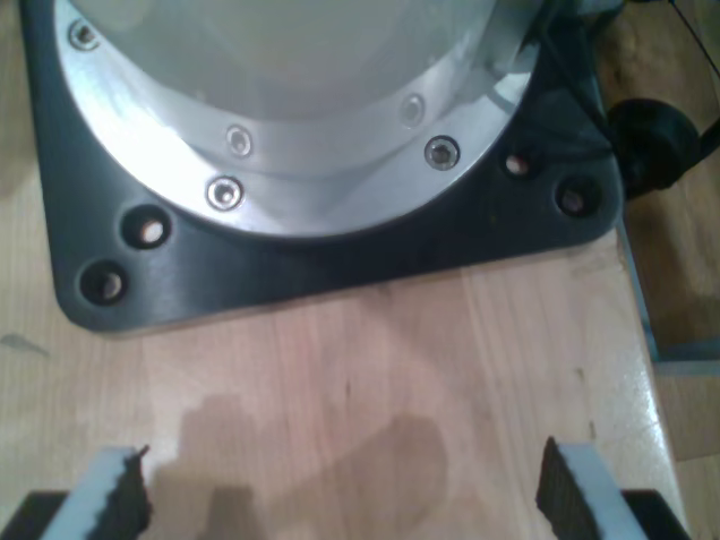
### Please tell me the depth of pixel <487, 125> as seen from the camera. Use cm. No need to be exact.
17

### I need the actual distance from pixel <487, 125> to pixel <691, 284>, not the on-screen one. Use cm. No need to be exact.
76

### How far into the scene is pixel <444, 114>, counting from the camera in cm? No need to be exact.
17

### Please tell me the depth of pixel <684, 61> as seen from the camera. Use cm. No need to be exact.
94

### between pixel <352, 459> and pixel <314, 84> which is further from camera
pixel <352, 459>

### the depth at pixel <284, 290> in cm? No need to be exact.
17

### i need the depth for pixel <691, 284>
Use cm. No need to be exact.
83

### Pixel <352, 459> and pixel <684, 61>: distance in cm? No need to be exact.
94

